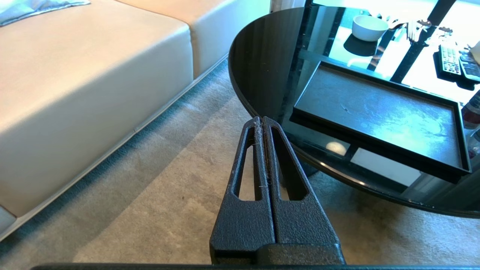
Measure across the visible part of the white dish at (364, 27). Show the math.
Real size: about 10.6 cm
Edge pixels: (352, 26), (384, 31)
Size in pixels = sqrt((384 - 352)^2 + (31 - 26)^2) = 32 px
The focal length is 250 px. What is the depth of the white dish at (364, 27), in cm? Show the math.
Depth = focal length * real size / size in pixels = 250 * 10.6 / 32 = 82.8 cm
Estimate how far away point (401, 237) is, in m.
0.824
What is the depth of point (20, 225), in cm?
68.4
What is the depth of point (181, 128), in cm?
112.1
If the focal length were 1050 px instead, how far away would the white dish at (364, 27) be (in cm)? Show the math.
Depth = focal length * real size / size in pixels = 1050 * 10.6 / 32 = 347.8 cm
